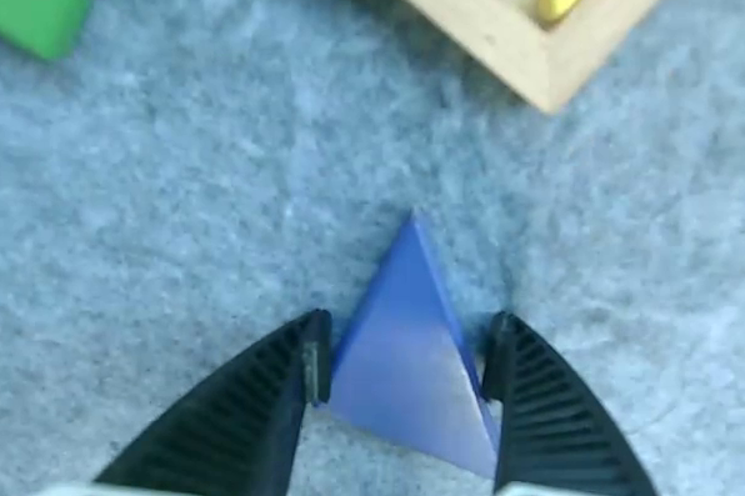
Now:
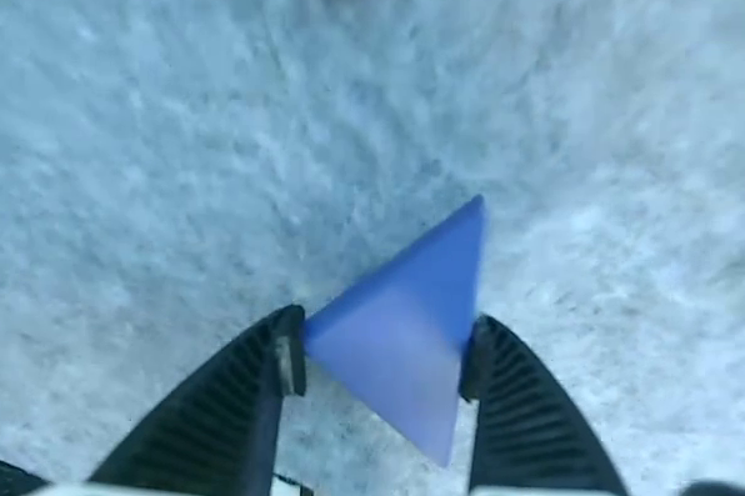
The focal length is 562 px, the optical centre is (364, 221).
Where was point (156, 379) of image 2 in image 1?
hidden
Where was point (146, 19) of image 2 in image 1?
[309, 131]
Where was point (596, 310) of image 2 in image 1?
[730, 427]
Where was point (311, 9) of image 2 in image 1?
[477, 126]
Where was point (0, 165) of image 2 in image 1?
[128, 268]
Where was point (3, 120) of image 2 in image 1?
[140, 224]
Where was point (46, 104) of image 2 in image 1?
[190, 209]
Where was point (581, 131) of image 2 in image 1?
[734, 248]
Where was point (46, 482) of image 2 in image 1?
out of view
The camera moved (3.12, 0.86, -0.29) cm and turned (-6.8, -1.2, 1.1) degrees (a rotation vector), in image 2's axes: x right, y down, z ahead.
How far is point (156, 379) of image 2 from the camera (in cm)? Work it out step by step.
Same point in image 1: hidden, so can't triangulate
Estimated depth ~ 14.8 cm
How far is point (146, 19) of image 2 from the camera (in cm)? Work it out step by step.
Same point in image 1: (309, 131)
Lens distortion: small
Without the rotation = (309, 131) rotated by (6.8, 1.2, -1.1) degrees = (317, 62)
Shift in x = 317 - 146 = 171 px
Pixels from centre = 317 - 364 = -47 px
Depth = (focal length * move right - pixels from centre * move ahead) / shift = (562 * 3.12 - (-47) * (-0.29)) / 171 = (1753.44 - 13.63) / 171 = 1739.81 / 171 = 10.2 cm
